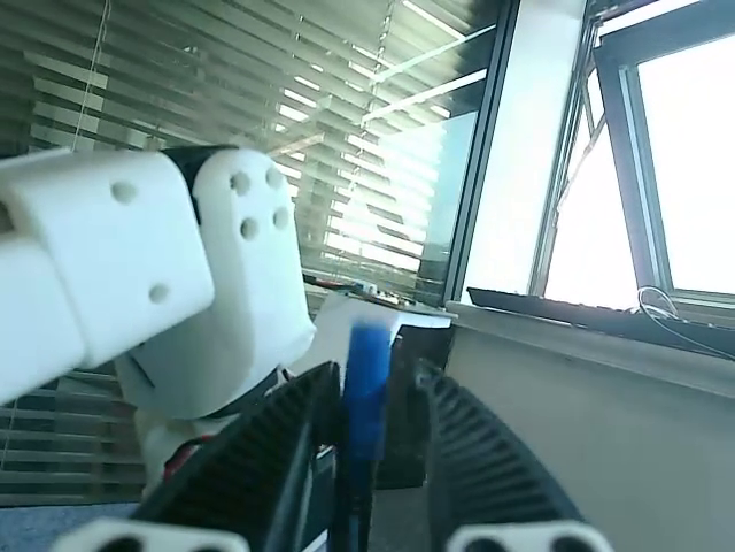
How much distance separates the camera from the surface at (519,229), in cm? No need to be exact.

78

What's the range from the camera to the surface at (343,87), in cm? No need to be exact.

68

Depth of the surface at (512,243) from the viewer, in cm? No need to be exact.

77

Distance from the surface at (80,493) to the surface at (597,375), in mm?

575

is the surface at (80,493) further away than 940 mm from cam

nope

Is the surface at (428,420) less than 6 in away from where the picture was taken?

yep

